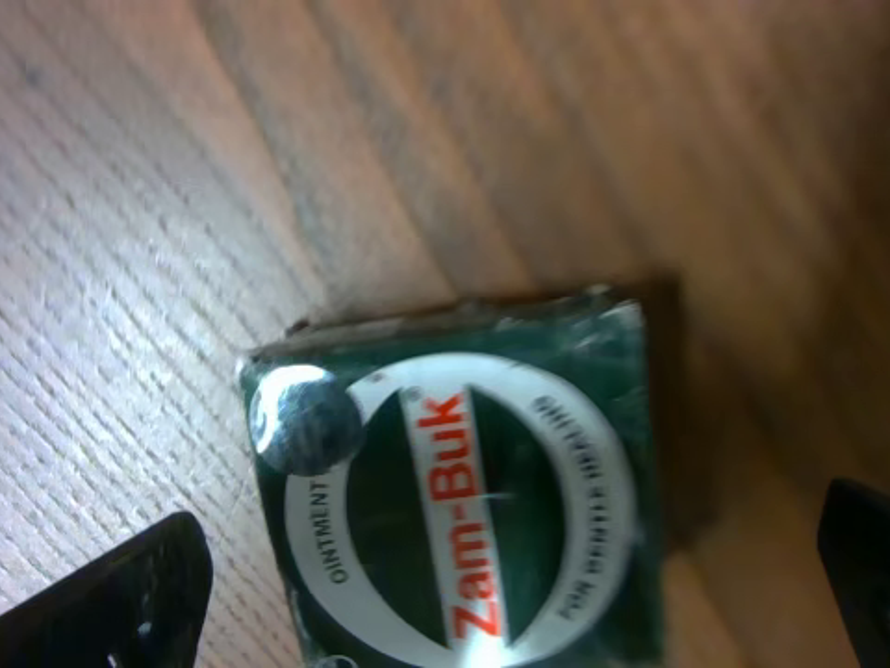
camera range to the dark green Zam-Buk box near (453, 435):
9.2 cm
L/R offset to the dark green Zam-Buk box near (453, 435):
0.6 cm left
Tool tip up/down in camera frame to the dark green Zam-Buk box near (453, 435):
Up
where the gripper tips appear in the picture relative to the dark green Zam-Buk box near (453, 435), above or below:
Below
